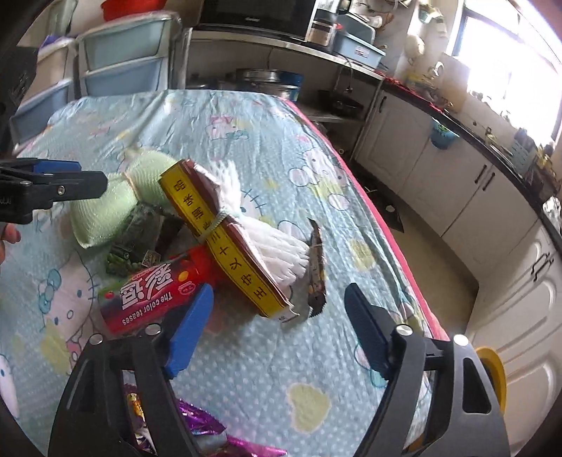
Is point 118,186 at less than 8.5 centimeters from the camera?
No.
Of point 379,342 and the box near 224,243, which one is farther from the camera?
box near 224,243
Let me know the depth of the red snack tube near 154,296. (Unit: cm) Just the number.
11.1
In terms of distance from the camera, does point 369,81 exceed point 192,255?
Yes.
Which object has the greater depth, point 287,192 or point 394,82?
point 394,82
